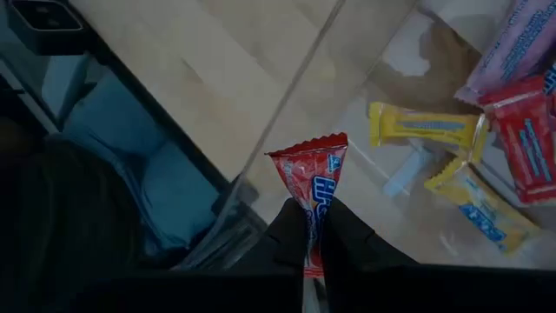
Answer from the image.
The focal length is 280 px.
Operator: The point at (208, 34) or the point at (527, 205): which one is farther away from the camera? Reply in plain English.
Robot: The point at (208, 34) is farther.
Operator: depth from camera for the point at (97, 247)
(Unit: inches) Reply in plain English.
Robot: The point at (97, 247) sits about 21.7 in away.
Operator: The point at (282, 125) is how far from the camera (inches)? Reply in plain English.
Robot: Maybe 8.4 in.
